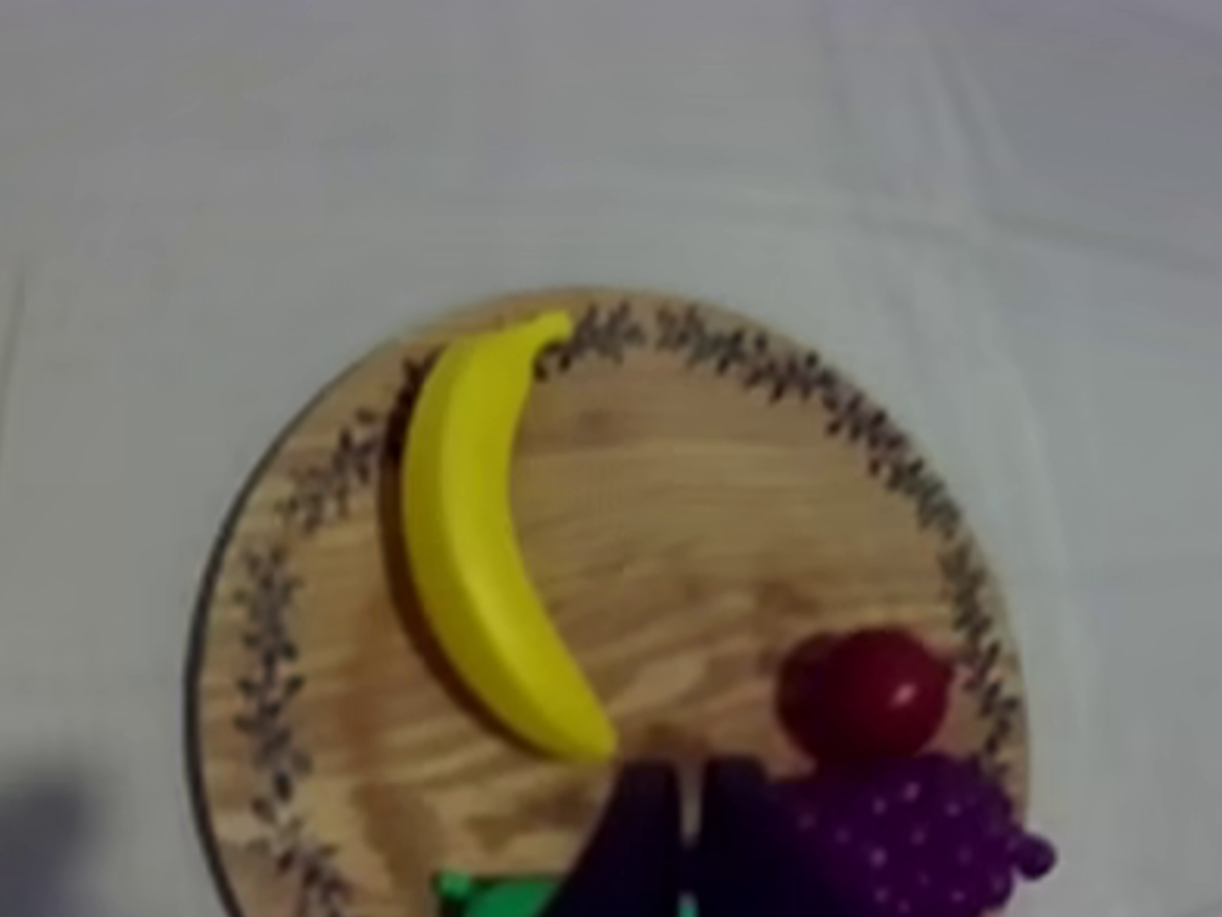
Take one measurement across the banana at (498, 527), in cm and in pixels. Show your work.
True size ~ 13.1 cm
Edge pixels: (478, 336), (520, 733)
Size in pixels = sqrt((520 - 478)**2 + (733 - 336)**2) = 399 px
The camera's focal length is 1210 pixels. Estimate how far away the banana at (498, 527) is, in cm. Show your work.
Distance = focal length * true size / size in pixels = 1210 * 13.1 / 399 = 39.7 cm
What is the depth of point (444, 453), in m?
0.373
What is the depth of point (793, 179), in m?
0.530
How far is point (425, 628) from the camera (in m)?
0.401
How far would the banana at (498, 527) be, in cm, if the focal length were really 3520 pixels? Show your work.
Distance = focal length * true size / size in pixels = 3520 * 13.1 / 399 = 115.6 cm
